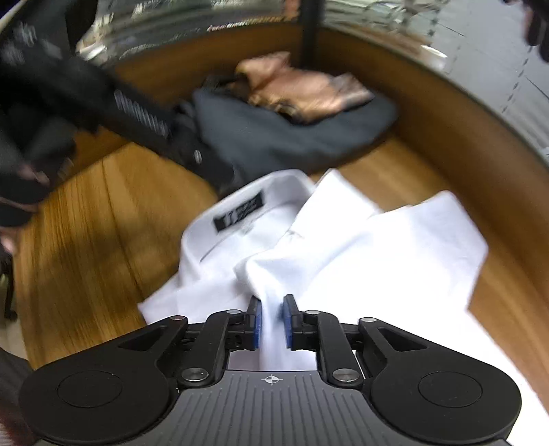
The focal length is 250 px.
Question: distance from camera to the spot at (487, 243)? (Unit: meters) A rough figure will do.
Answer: I'd say 0.24m.

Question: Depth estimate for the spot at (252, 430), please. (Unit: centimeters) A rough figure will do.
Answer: Approximately 4cm.

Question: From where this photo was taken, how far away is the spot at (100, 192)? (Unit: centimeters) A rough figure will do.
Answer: 25cm.

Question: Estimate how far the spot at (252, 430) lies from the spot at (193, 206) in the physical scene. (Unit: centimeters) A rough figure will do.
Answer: Just about 22cm.

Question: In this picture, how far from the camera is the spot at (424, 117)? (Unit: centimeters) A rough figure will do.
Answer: The camera is 27cm from the spot at (424, 117).

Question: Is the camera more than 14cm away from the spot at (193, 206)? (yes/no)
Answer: yes

